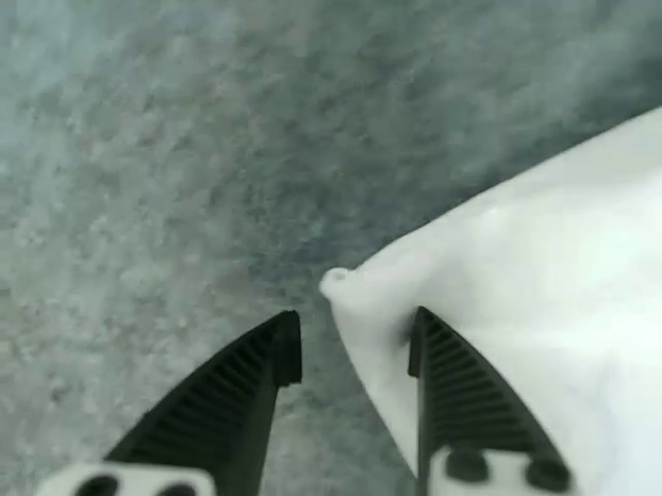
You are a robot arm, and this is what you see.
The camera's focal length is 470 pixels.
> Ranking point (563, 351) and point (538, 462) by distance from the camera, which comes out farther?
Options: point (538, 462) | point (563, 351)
point (563, 351)
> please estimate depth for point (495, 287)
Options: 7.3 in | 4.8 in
4.8 in
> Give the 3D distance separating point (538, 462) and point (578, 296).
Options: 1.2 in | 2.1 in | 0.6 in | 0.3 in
2.1 in
